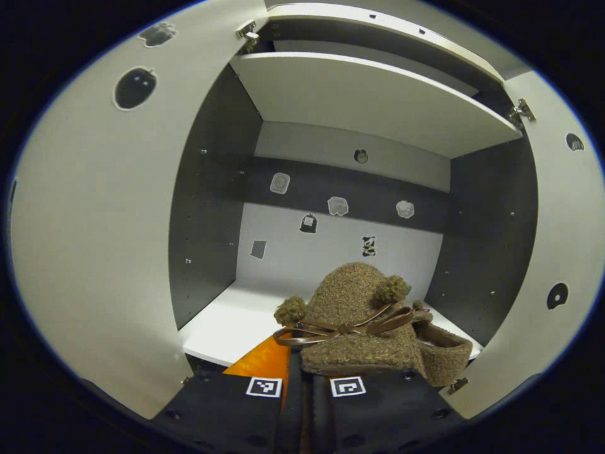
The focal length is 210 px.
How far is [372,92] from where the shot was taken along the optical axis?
22.0 cm

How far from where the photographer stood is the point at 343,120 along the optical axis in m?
0.329

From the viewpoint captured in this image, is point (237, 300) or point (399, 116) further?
point (237, 300)

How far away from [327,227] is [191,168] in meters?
0.302

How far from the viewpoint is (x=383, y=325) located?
94mm

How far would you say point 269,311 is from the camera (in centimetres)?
38.2

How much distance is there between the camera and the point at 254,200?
426 mm

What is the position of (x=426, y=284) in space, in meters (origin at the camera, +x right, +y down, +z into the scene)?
(0.328, 0.172, 0.443)

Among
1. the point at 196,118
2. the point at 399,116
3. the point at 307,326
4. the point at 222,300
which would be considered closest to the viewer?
the point at 307,326

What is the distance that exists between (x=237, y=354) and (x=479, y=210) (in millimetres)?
520

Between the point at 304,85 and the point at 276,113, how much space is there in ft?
0.391

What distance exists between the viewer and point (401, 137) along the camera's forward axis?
1.124 ft

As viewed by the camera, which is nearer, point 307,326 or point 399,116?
point 307,326

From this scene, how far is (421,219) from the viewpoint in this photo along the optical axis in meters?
0.416

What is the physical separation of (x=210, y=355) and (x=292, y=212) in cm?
34.1

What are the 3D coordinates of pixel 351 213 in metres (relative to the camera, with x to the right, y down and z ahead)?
(0.106, -0.033, 0.422)

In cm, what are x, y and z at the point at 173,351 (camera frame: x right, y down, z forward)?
(-16.6, 17.8, 16.9)

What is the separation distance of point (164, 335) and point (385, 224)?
0.455m

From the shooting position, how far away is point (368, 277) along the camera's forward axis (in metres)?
0.145

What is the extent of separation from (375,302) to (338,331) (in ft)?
0.126

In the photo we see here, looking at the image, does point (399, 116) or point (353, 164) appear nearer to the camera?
point (399, 116)

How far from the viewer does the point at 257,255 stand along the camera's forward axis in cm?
44.8

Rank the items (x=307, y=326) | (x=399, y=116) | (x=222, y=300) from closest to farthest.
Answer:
(x=307, y=326)
(x=399, y=116)
(x=222, y=300)
